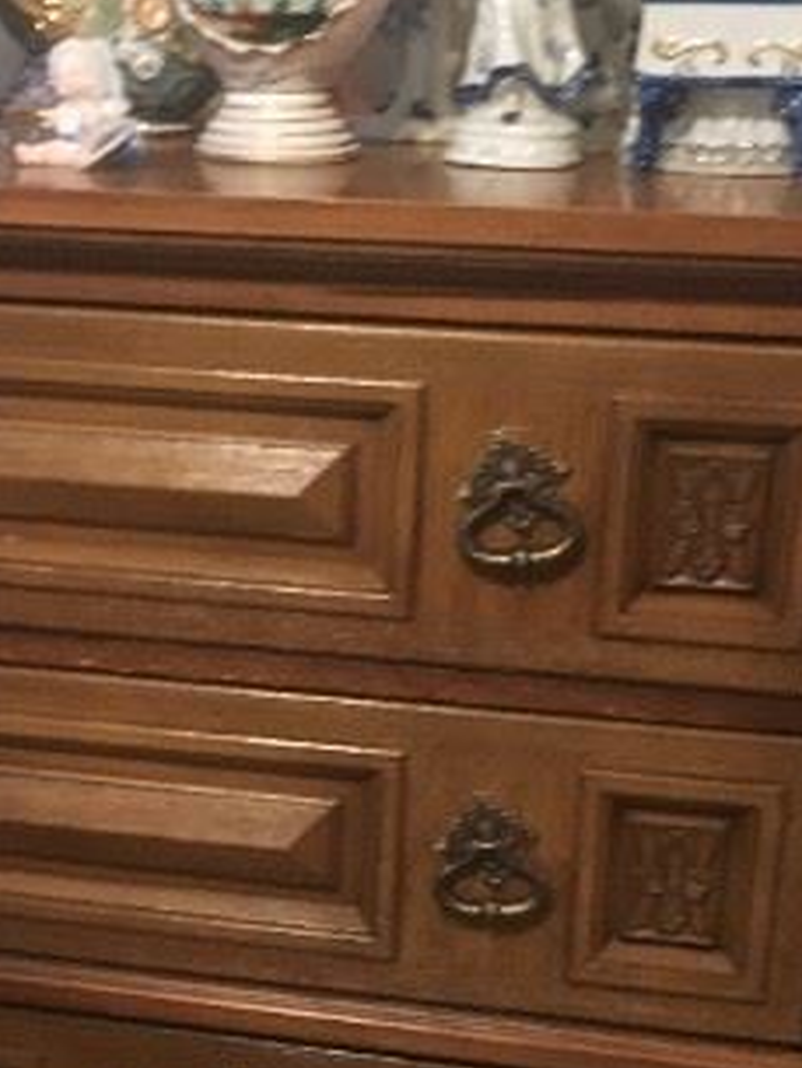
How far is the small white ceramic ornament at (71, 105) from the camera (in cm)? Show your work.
Edge pixels: (76, 35), (76, 172)
True size ≈ 8.2 cm
Size in the image = 172 − 35 = 137 px
Focal length ≈ 2210 px
Distance from the camera = focal length × true size ÷ size in the image = 2210 × 8.2 ÷ 137 = 132.3 cm
